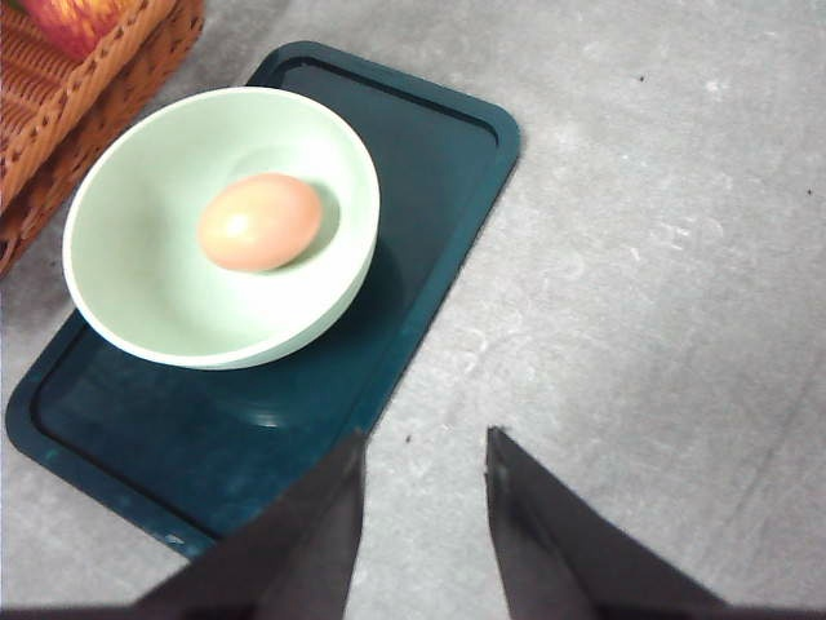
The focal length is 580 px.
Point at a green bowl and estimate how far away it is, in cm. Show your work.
Pixel: (169, 297)
Endpoints: (72, 202), (373, 252)
Apparent size = √((373 - 72)² + (252 - 202)²) = 305 px
Physical size ≈ 13.4 cm
Distance from the camera = focal length · physical size / apparent size = 580 · 13.4 / 305 = 25.5 cm
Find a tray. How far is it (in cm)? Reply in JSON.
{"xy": [426, 220], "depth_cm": 30.6}
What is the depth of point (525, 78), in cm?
34.0
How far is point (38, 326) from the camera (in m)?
0.30
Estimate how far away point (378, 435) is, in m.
0.27
